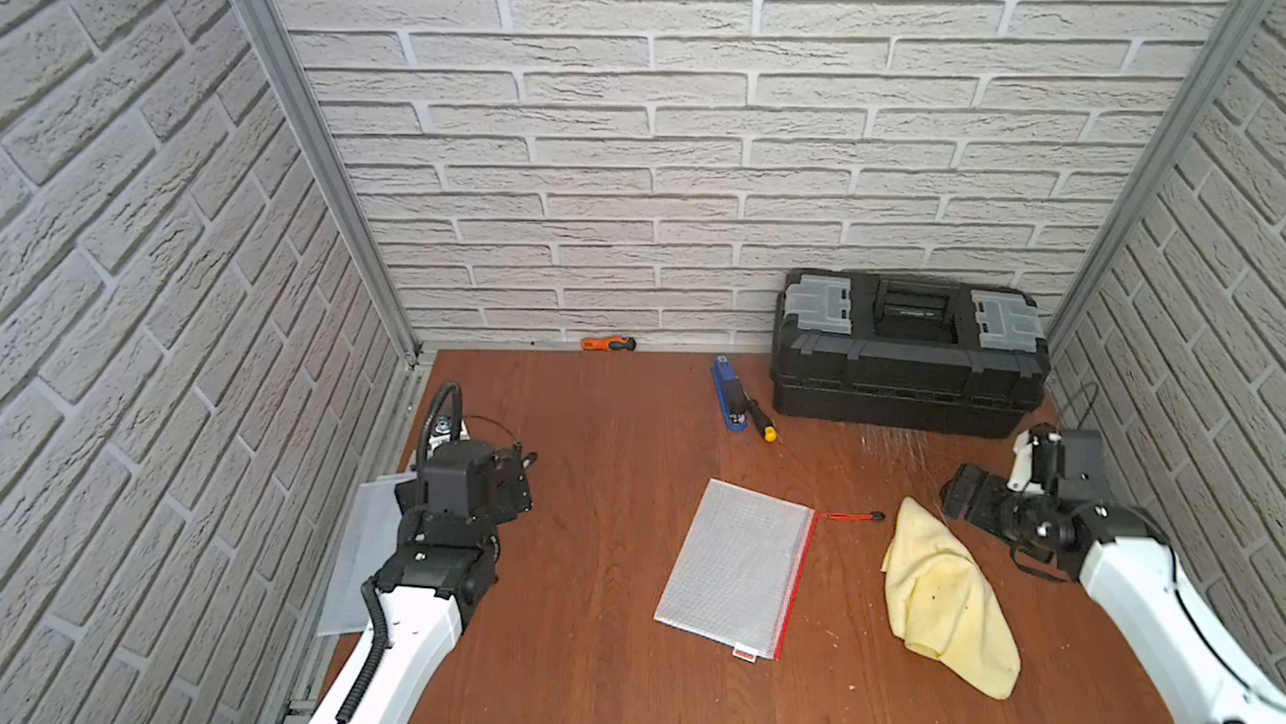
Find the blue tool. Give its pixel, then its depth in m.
(733, 402), 1.089 m
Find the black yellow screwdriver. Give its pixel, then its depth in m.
(760, 419), 1.114 m
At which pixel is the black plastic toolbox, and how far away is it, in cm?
(897, 357), 99.6 cm
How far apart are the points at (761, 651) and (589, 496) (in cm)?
34.7
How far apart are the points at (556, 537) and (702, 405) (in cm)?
33.3
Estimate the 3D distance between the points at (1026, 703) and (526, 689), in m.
0.636
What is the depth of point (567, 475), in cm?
105.3
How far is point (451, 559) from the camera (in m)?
0.585
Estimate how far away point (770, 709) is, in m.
0.842
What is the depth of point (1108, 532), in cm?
57.8
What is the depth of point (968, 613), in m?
0.888
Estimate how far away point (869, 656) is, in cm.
88.2
